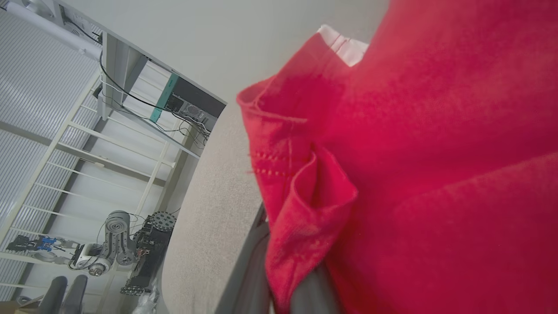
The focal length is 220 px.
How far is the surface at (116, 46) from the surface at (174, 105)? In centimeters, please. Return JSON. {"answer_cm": 50.1}
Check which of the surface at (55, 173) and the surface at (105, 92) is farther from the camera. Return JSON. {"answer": "surface at (55, 173)"}
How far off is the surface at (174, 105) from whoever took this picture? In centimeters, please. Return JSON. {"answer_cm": 126.2}
